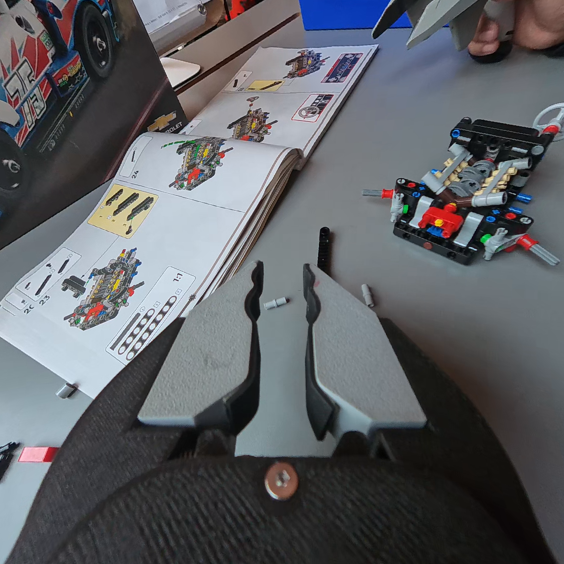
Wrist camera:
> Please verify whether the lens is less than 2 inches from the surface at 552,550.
No
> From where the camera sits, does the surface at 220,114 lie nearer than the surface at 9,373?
No
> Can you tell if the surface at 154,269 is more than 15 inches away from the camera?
No
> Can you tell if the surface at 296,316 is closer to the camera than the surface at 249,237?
Yes
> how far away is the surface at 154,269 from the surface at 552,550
11.1 inches
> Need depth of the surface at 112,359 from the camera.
7.8 inches
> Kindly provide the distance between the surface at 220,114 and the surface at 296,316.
12.3 inches
